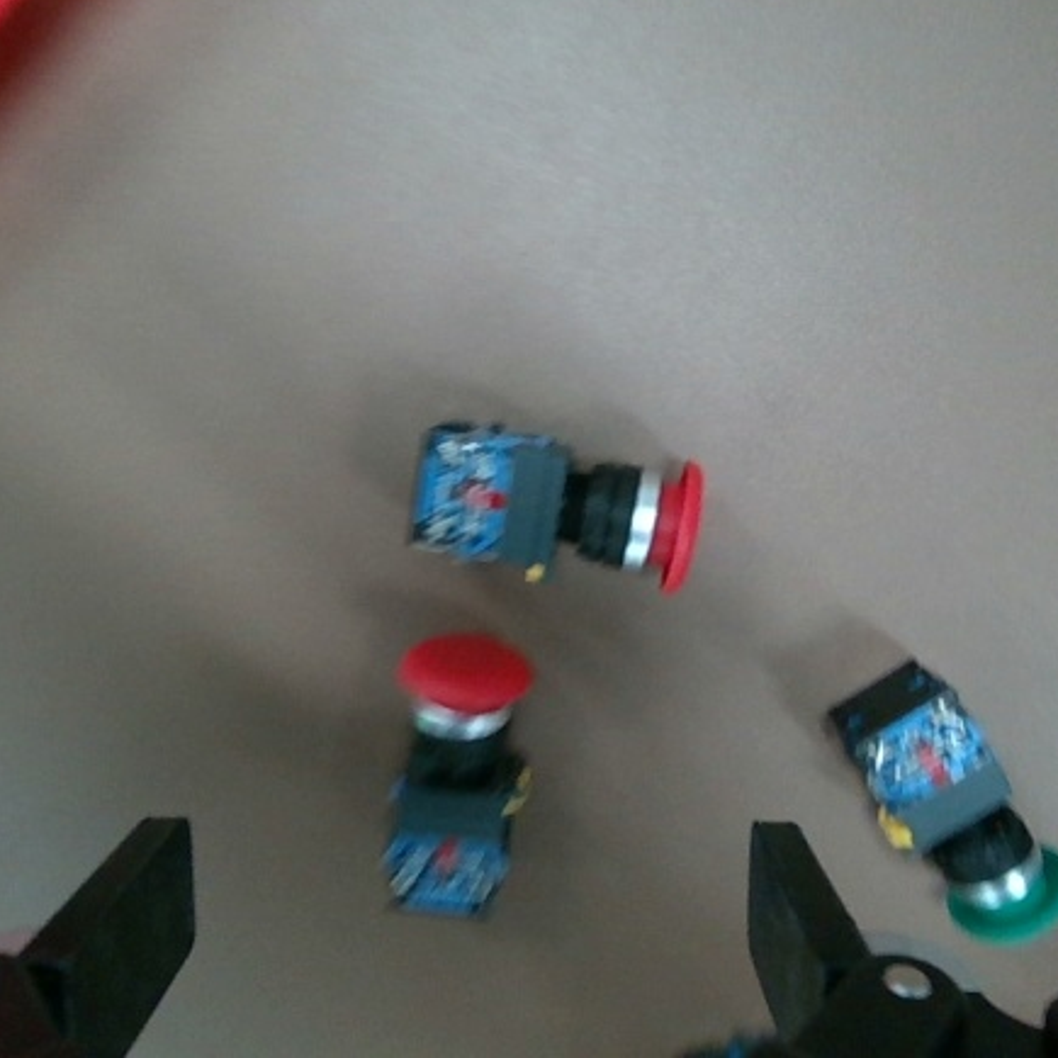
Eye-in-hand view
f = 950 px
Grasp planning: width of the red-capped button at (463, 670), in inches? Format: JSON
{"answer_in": 1.4}
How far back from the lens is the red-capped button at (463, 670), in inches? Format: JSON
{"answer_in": 10.8}
